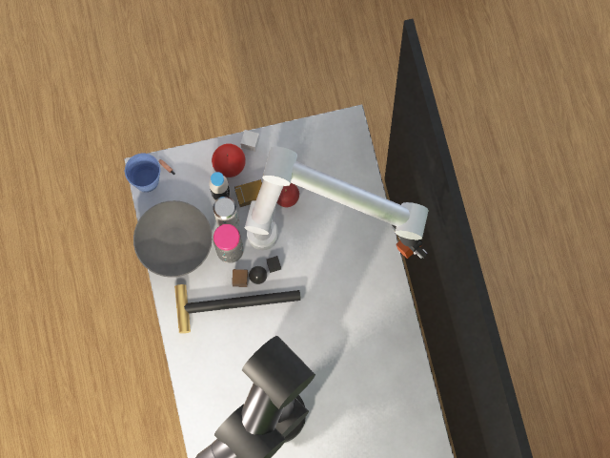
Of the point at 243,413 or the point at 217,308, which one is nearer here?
the point at 243,413

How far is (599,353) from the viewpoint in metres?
4.125

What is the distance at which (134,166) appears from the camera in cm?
349.0

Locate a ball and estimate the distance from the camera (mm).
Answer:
(257, 275), 3416 mm

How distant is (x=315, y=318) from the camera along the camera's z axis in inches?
135.07

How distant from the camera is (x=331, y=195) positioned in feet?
9.652

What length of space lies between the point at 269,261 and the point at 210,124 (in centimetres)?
97.6

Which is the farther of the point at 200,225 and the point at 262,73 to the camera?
the point at 262,73

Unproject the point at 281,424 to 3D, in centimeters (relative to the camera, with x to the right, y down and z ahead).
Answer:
(-5.1, 42.4, 322.9)

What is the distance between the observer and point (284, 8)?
4407 mm

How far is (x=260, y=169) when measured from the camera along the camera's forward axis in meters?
3.526

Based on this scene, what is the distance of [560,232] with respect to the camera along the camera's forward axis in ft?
13.833

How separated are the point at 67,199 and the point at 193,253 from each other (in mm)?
911

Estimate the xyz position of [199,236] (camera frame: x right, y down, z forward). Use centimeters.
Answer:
(-24.7, 1.7, 347.2)

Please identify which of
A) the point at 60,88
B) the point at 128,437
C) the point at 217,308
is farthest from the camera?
the point at 60,88

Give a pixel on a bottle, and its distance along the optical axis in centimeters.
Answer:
(218, 186), 340.0 centimeters

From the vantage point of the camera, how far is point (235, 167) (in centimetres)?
346.4

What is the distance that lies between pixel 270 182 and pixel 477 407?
821 millimetres

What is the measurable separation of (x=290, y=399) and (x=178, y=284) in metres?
0.625
